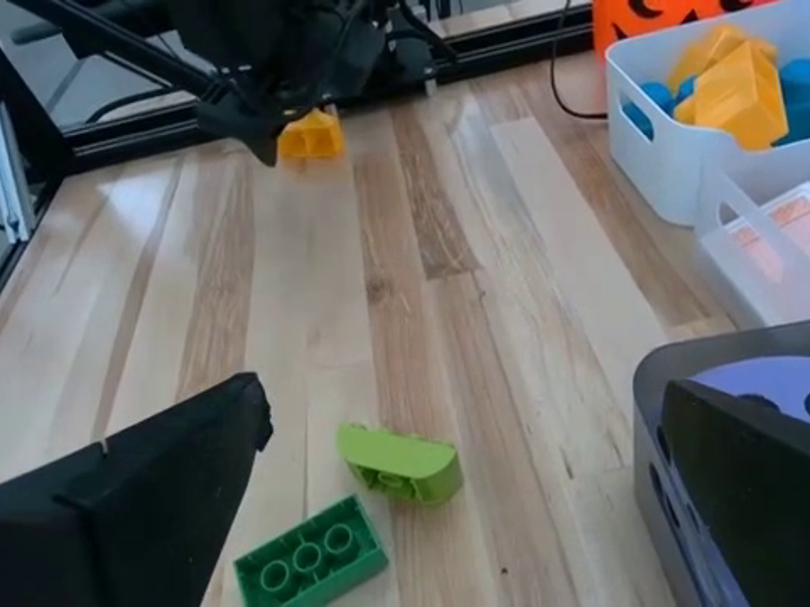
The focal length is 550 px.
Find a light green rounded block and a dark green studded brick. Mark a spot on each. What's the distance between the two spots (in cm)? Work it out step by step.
Light green rounded block: pixel (400, 464), depth ≈ 26.4 cm
Dark green studded brick: pixel (309, 553), depth ≈ 25.5 cm
Gap in the image plane ≈ 5.8 cm
Depth gap = 26.4 − 25.5 = 0.9 cm
Distance = √(gap in the image plane² + depth gap²) = √(5.8² + 0.9²) = 5.9 cm
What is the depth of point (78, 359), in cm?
39.6
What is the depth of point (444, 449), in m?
0.265
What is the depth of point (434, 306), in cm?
37.2
